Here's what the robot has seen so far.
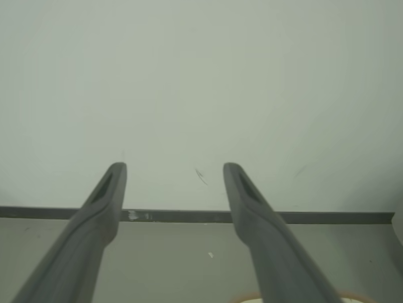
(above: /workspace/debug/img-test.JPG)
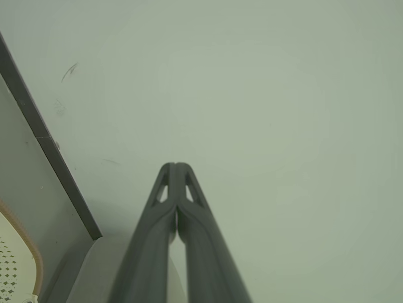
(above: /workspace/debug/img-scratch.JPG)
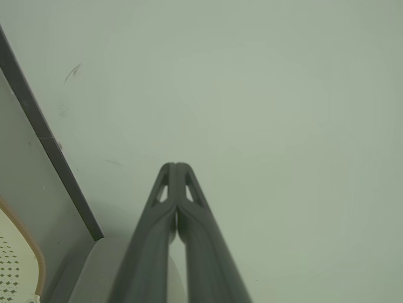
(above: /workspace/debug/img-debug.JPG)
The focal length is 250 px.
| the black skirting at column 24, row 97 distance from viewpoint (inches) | 21.6 |
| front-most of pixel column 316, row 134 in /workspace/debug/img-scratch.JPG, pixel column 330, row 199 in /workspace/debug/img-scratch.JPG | pixel column 316, row 134 in /workspace/debug/img-scratch.JPG |
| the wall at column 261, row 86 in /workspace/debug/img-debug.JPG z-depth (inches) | 19.7 |
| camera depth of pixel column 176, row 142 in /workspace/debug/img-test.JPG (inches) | 22.9 |
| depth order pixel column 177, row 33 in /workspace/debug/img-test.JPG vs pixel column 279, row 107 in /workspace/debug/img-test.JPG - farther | pixel column 279, row 107 in /workspace/debug/img-test.JPG |
